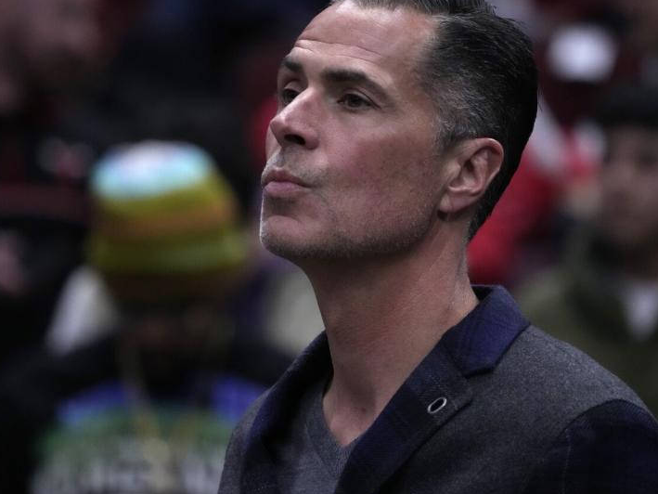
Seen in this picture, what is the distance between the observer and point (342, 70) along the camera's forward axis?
16.6ft

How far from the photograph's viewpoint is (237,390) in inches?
361

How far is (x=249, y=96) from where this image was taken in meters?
15.8

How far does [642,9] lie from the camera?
1309cm

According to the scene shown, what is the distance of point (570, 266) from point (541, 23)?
495 centimetres

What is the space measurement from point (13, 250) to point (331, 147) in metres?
6.78

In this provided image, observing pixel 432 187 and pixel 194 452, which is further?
pixel 194 452

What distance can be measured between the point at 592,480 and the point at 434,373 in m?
0.41

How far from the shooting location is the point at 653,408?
9993 millimetres

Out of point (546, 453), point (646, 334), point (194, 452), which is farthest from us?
point (646, 334)

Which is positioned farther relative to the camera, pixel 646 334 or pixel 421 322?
pixel 646 334

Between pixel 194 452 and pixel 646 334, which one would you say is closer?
pixel 194 452

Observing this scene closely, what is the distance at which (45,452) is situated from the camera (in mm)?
9059

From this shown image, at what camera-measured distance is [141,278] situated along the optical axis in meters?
9.19

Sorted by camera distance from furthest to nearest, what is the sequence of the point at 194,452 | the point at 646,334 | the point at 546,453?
the point at 646,334 → the point at 194,452 → the point at 546,453

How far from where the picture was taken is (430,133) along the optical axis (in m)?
5.04

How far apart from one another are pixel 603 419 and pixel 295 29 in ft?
38.2

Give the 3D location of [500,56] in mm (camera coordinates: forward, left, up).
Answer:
(5142, -272, 302)

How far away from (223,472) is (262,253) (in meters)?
6.64

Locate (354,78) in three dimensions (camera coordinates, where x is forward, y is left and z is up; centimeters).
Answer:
(505, -4, 26)

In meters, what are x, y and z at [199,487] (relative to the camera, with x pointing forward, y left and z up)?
(8.66, 0.35, -0.64)

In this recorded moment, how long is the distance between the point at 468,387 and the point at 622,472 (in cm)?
33

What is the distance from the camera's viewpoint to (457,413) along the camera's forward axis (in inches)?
188
